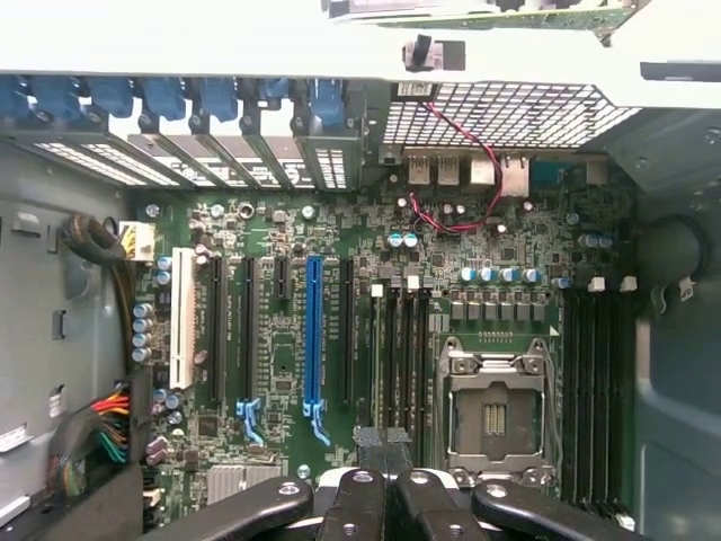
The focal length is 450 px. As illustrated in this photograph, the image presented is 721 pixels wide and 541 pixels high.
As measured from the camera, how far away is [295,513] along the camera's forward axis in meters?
0.09

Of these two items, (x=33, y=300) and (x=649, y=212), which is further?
(x=649, y=212)

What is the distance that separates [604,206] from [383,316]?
6.41 inches

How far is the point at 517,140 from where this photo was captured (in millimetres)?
241

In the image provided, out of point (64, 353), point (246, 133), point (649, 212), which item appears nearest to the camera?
point (246, 133)

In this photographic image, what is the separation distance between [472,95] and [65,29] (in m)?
0.15

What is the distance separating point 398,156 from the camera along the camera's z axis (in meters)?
0.26

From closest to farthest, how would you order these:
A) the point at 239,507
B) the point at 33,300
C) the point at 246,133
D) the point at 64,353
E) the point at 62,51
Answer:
1. the point at 239,507
2. the point at 62,51
3. the point at 246,133
4. the point at 33,300
5. the point at 64,353

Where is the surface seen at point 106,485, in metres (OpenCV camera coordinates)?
(-0.130, 0.108, 0.225)

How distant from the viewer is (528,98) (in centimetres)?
18.6

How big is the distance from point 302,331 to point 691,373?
0.23 m

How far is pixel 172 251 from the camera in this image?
0.27 m

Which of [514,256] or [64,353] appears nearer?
[64,353]

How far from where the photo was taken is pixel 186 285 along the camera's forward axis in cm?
27.5

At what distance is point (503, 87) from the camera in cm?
17.6

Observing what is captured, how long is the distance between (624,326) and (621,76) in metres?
0.19

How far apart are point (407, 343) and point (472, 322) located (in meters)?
0.04

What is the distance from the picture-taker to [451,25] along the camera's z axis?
232mm

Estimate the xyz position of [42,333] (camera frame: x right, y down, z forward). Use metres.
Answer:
(-0.155, 0.028, 0.214)

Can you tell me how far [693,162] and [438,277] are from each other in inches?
5.67

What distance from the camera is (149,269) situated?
0.29 m

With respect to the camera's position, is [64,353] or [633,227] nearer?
[64,353]

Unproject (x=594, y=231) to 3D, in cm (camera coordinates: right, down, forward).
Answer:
(15.4, -2.9, 29.0)
